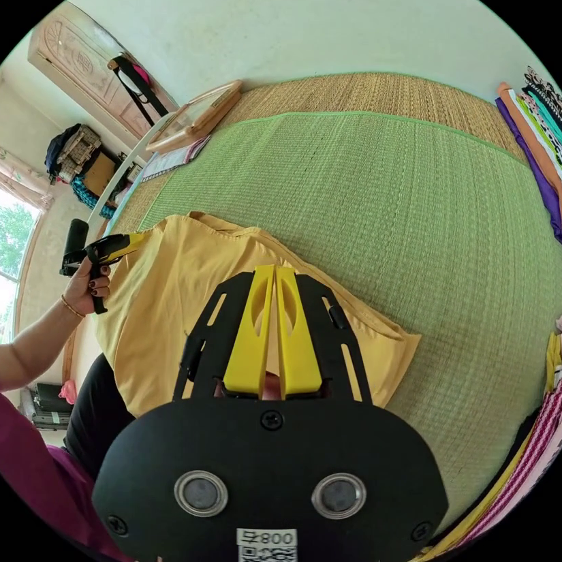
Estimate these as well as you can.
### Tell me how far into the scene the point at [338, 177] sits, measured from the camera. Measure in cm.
about 29.5 cm

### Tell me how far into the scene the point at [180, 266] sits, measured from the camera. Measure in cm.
about 31.1 cm

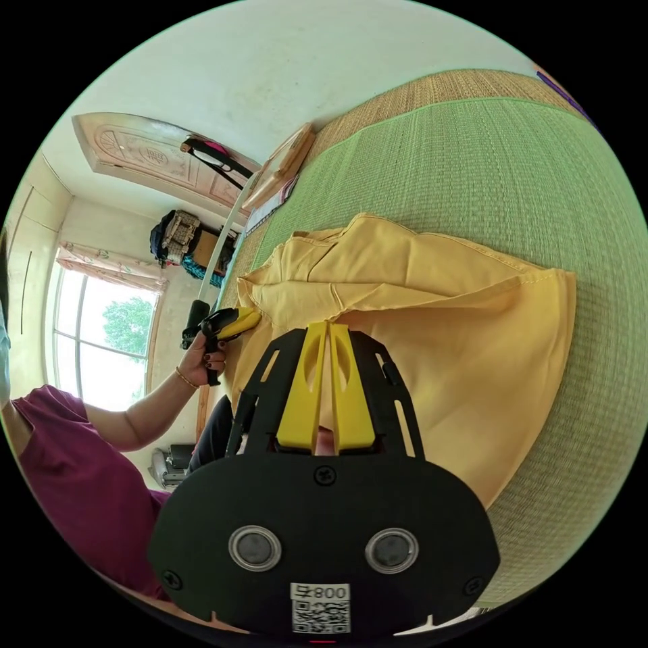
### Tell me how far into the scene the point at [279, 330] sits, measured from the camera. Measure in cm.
about 33.5 cm

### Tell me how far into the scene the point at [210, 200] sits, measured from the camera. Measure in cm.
about 156.8 cm

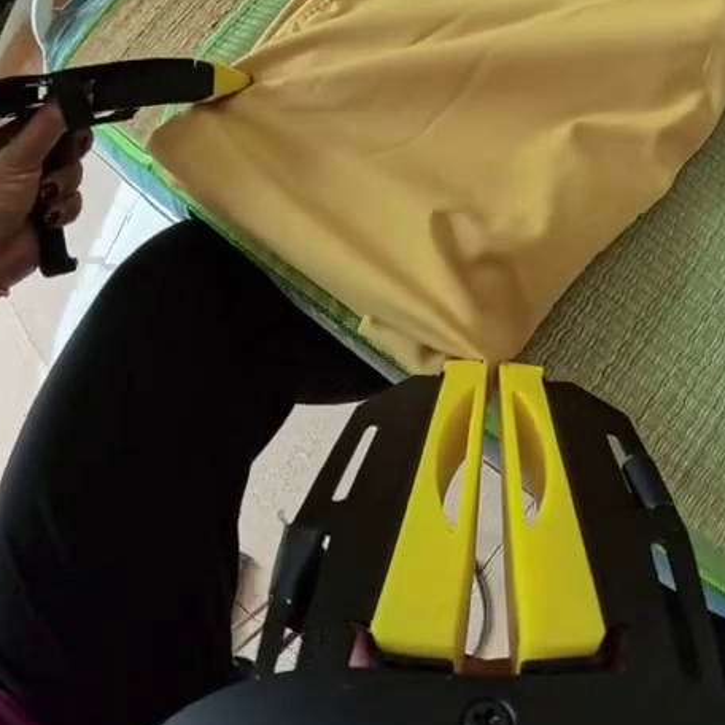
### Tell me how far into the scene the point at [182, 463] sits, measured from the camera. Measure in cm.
about 32.0 cm

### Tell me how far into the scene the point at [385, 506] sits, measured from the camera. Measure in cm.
about 8.0 cm

